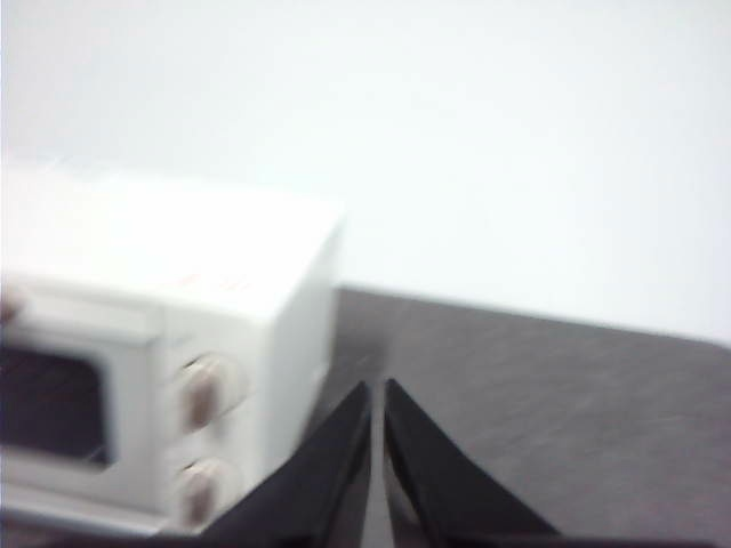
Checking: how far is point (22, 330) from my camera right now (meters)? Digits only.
0.300
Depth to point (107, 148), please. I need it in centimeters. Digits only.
74.3
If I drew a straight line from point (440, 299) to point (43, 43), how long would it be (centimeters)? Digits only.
65.4
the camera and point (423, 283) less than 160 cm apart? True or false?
True
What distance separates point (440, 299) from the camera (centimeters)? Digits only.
78.2
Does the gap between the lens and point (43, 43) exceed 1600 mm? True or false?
False
